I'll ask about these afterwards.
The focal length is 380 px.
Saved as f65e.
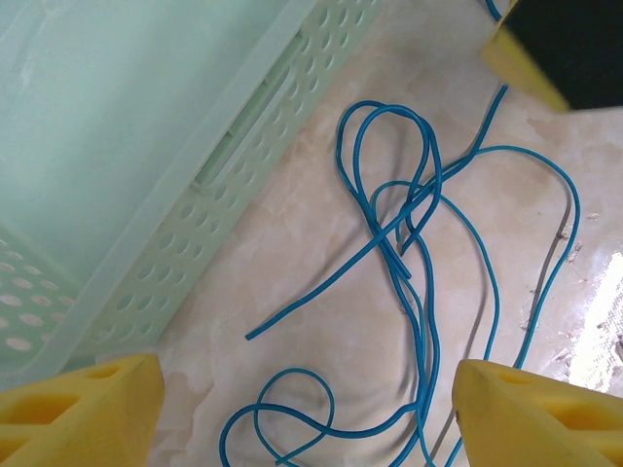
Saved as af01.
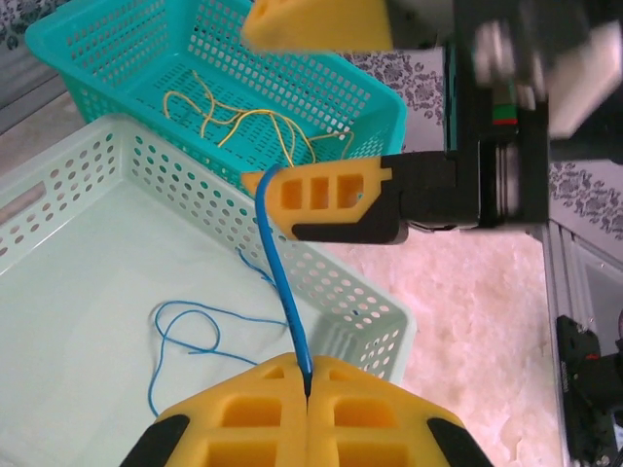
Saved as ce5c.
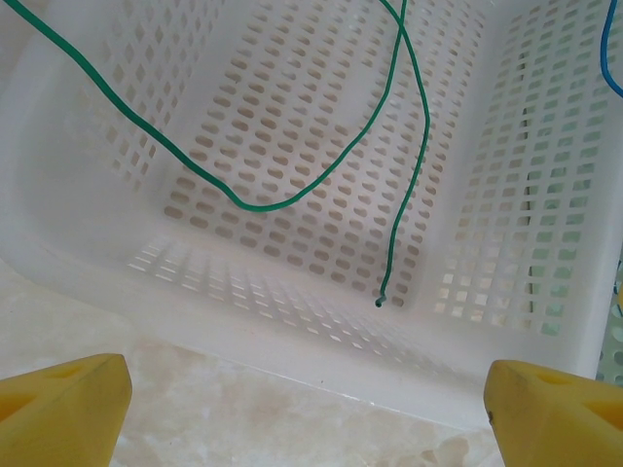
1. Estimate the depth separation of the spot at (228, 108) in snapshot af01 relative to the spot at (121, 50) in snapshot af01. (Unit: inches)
3.0 inches.
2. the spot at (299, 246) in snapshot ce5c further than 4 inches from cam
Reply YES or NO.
YES.
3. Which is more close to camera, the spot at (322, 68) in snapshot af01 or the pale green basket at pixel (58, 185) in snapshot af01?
The pale green basket at pixel (58, 185) in snapshot af01.
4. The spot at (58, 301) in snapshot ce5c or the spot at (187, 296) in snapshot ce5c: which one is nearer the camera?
The spot at (187, 296) in snapshot ce5c.
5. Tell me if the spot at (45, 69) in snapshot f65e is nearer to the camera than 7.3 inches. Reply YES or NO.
NO.
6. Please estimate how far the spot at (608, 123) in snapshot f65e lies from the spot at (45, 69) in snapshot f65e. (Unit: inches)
13.4 inches.
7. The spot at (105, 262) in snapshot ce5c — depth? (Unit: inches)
4.9 inches.
